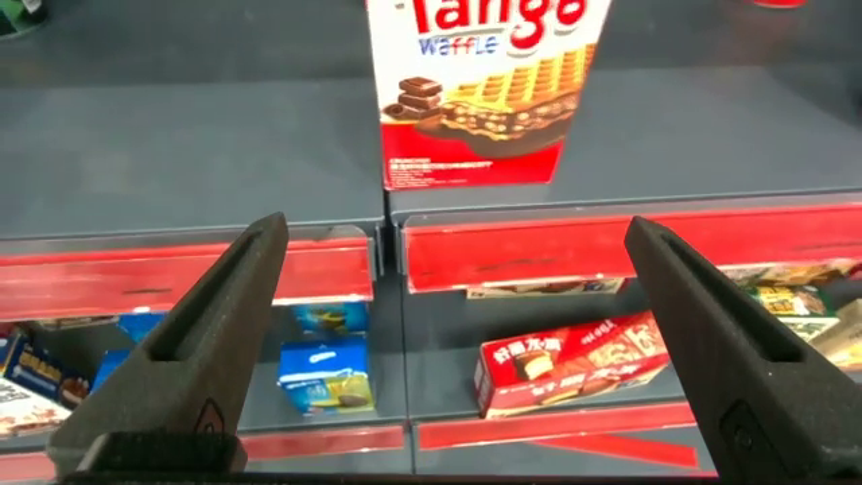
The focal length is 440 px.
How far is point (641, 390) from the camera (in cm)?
57.9
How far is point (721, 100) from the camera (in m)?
0.302
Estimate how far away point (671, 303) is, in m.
0.102
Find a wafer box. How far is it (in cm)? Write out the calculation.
Pixel: (478, 88)
Edges: (377, 94), (581, 94)
Apparent size = 581 − 377 = 204 px
Real size ≈ 9.5 cm
Distance = focal length × real size ÷ apparent size = 440 × 9.5 ÷ 204 = 20.5 cm
